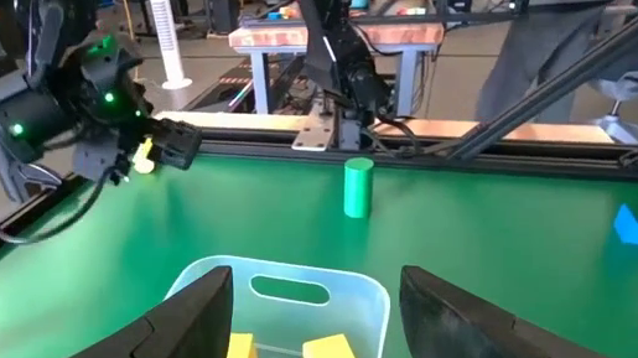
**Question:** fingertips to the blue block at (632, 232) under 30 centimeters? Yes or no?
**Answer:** no

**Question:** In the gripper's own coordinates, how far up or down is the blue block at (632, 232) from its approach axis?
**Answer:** 8.9 centimeters down

